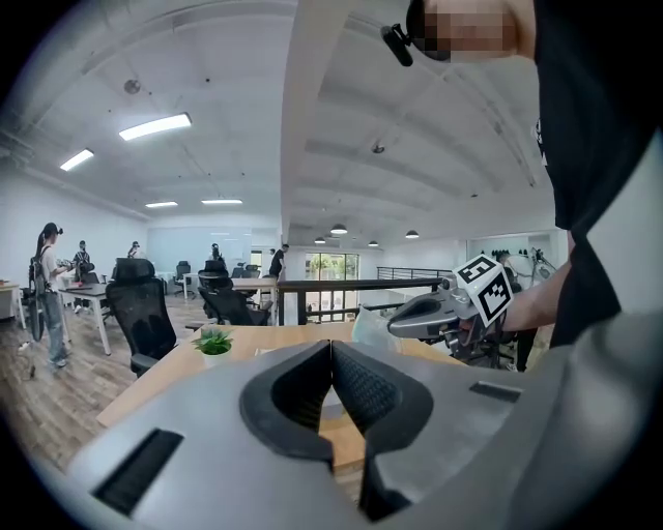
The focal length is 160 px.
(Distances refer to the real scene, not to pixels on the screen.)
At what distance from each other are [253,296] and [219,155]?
12.400ft

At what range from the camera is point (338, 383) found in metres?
0.091

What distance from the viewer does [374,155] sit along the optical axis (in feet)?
10.573

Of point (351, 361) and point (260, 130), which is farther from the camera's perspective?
point (260, 130)

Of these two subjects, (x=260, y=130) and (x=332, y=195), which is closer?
(x=260, y=130)

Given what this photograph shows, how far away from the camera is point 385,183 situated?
173.02 inches

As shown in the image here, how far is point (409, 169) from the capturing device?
355.7cm

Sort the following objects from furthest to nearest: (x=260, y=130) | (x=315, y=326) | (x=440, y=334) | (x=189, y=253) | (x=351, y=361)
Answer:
(x=189, y=253), (x=260, y=130), (x=315, y=326), (x=440, y=334), (x=351, y=361)

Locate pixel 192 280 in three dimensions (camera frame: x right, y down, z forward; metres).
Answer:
(-4.639, 0.497, 4.201)

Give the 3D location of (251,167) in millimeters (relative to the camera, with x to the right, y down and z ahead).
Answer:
(-2221, -2722, 3648)

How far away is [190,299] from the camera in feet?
12.335

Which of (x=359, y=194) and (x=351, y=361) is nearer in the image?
(x=351, y=361)

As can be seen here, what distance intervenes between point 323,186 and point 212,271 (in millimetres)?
4005

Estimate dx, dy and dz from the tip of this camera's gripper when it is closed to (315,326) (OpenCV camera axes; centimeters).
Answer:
(-11.0, 33.9, 84.4)

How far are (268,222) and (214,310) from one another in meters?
4.689

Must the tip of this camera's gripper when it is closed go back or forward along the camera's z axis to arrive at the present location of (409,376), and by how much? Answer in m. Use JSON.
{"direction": "back", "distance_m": 0.055}

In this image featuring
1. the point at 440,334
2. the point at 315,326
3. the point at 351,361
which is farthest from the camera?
the point at 315,326

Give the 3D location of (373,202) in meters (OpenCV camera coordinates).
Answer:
(1.553, -2.331, 5.463)

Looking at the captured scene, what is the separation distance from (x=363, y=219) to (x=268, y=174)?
13.562 ft

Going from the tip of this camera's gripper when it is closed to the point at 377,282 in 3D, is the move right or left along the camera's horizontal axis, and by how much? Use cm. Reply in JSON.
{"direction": "right", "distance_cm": 37.2}

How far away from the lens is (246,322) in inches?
57.22

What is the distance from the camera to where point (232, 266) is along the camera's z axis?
480.9 centimetres

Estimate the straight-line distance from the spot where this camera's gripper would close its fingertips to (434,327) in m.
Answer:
0.163

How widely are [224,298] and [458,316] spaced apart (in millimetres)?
1614

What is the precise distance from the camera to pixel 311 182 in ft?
14.604

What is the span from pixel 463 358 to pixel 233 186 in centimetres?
628.9

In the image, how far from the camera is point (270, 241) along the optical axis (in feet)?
18.333
